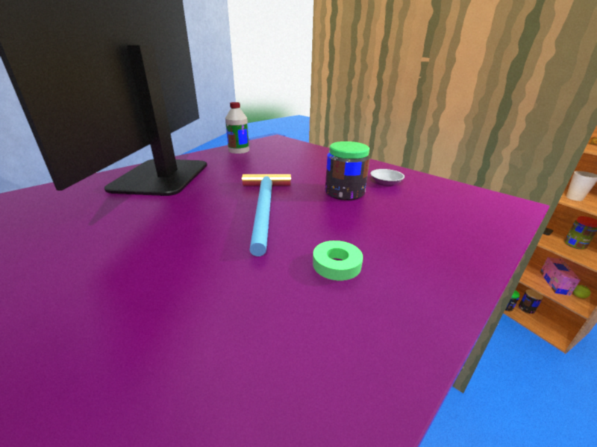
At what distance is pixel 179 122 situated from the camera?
0.810m

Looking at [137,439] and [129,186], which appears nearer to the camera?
[137,439]

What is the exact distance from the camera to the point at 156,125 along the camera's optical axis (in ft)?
2.127

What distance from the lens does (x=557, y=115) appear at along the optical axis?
0.717 metres

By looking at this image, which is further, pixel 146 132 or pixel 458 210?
pixel 146 132

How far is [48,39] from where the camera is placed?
412 millimetres

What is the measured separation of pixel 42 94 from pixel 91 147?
105 millimetres

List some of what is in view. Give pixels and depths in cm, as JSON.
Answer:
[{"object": "bowl", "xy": [386, 176], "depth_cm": 74.9}, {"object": "hammer", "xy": [263, 206], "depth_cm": 54.7}, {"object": "jar", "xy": [347, 170], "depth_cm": 59.7}]

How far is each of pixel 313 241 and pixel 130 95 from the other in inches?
18.53

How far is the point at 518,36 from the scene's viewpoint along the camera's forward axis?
0.716 metres

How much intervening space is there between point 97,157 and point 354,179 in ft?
1.546

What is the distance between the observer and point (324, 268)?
1.341 ft

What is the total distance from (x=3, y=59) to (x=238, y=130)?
56.1 cm

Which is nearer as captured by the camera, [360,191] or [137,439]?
[137,439]

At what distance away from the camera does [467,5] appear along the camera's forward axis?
2.501 ft

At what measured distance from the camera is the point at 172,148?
28.37 inches

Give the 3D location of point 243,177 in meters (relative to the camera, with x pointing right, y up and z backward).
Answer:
(-0.125, 0.105, -0.679)

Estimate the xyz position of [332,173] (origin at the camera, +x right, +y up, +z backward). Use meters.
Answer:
(0.070, 0.104, -0.617)
